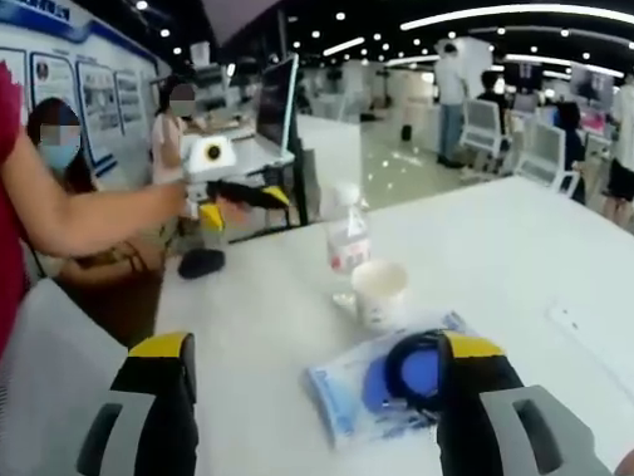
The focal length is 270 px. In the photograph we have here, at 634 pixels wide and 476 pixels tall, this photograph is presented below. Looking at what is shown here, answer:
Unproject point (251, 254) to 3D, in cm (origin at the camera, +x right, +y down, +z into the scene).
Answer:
(-13.0, 3.3, 52.3)

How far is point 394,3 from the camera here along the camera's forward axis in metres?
2.80

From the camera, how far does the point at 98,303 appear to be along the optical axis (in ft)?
1.85

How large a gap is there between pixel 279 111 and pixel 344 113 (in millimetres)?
4666

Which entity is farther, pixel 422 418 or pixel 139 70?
pixel 139 70

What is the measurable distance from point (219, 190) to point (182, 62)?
16.625 feet

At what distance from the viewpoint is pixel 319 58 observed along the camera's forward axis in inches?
165.08

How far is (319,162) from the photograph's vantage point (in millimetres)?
1939

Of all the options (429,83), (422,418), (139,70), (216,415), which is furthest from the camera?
(429,83)

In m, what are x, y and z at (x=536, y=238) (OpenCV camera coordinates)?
(0.505, 0.010, 0.460)

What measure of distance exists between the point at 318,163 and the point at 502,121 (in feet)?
6.30

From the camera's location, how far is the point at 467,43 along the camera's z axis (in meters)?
3.09

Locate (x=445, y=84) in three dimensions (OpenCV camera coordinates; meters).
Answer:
(1.667, -1.946, 2.734)

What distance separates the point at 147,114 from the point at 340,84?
353.5cm

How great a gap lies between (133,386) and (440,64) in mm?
3825

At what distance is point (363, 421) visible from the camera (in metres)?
0.22

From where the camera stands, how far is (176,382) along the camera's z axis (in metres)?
0.07

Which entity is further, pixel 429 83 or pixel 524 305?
pixel 429 83

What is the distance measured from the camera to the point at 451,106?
276.7 centimetres

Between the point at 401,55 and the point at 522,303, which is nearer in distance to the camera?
the point at 522,303

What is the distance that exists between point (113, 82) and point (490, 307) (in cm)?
373.3

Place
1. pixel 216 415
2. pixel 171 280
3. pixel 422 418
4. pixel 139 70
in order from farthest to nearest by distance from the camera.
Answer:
1. pixel 139 70
2. pixel 171 280
3. pixel 216 415
4. pixel 422 418

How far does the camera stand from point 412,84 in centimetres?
418.1
